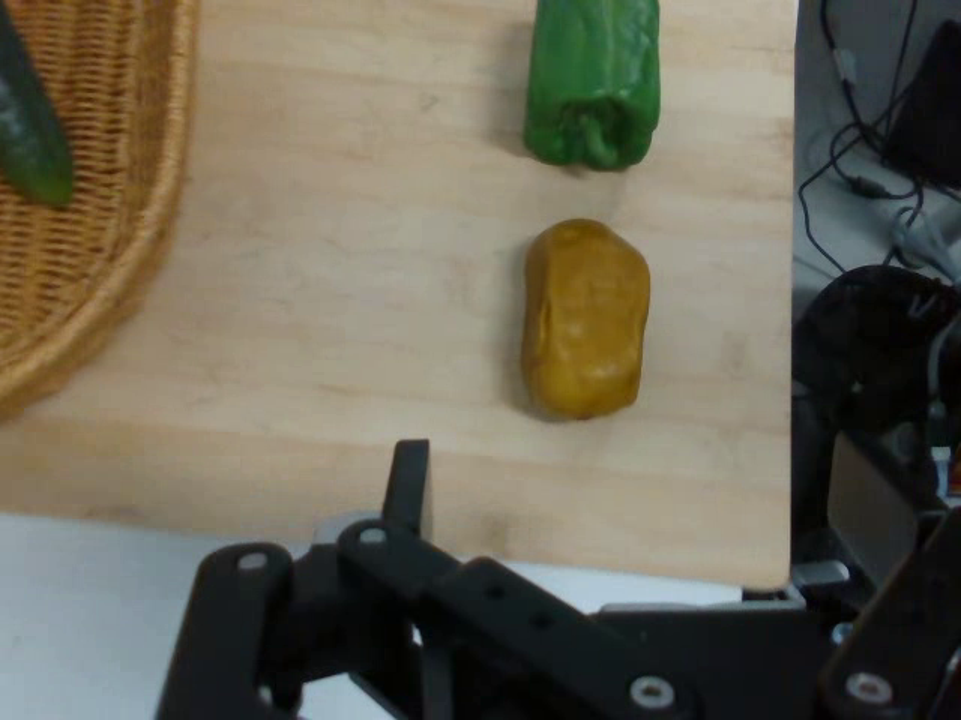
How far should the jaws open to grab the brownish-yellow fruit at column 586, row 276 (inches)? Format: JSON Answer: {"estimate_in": 2.0}
